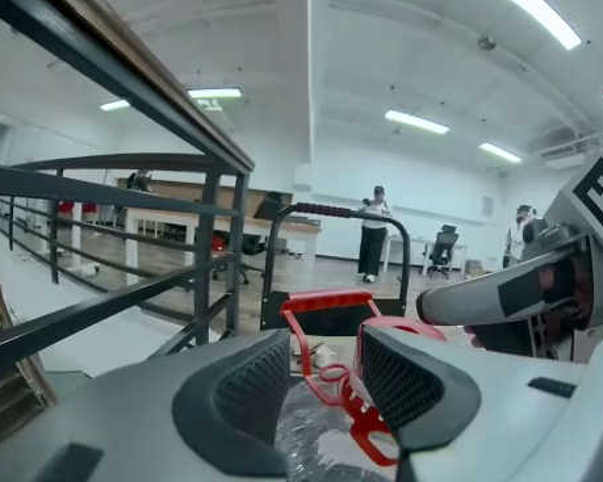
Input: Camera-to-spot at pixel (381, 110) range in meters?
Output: Somewhere near 3.42m.
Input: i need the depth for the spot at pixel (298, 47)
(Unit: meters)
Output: It's roughly 1.18m from the lens.
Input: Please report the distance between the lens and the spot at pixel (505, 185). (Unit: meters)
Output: Around 3.86m.
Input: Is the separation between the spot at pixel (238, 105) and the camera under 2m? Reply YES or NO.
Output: NO
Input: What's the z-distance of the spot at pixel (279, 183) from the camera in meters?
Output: Maybe 4.46m.
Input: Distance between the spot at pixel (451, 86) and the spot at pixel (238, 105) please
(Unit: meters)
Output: Around 4.41m.
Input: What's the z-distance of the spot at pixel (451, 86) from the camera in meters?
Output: Depth: 2.21m.
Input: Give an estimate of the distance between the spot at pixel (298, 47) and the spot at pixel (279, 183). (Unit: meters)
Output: They're about 3.31m apart.
